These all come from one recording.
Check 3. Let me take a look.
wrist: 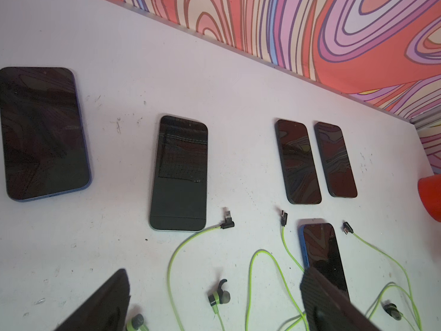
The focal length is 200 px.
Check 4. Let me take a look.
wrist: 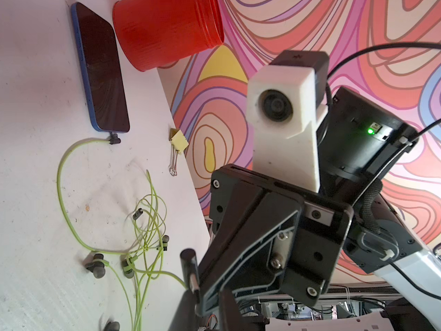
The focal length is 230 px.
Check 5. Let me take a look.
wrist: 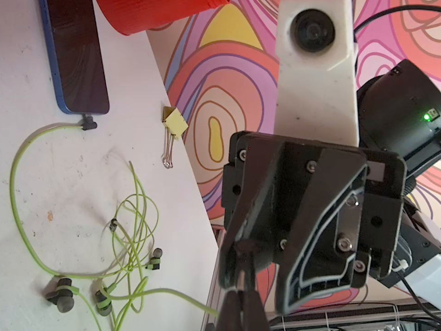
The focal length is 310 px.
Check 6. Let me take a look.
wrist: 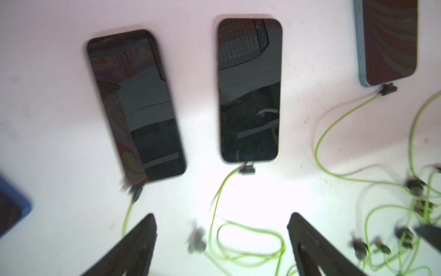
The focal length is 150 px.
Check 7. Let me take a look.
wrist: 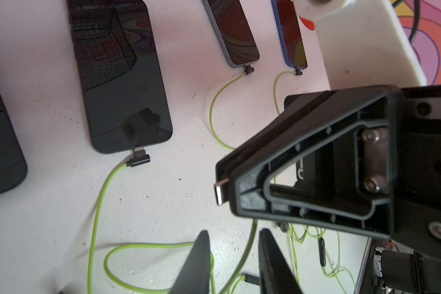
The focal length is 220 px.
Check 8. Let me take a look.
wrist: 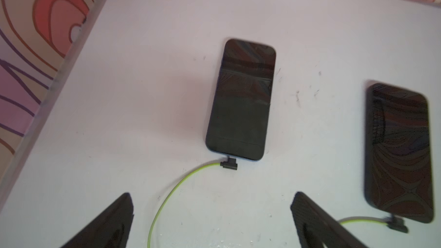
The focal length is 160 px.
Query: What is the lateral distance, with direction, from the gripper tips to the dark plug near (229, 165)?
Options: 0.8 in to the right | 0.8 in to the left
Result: 0.8 in to the right
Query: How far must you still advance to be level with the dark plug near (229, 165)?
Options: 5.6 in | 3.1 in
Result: 3.1 in
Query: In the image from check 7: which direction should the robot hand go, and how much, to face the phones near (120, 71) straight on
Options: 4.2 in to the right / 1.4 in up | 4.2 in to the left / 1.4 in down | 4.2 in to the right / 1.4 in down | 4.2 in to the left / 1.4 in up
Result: 4.2 in to the left / 1.4 in up
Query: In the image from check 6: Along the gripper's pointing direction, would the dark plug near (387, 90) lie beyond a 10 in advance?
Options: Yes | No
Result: No
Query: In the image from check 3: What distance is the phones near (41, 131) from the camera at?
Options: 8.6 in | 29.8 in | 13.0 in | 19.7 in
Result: 8.6 in
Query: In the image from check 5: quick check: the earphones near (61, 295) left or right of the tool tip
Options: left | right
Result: left
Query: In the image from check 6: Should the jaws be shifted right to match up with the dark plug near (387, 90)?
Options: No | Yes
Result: Yes
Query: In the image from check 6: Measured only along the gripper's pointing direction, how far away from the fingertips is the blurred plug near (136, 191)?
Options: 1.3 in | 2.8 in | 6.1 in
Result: 2.8 in
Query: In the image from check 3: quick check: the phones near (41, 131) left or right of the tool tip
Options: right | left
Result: left
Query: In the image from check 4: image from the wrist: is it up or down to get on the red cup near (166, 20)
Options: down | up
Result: up
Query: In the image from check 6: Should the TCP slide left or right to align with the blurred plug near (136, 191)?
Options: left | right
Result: left
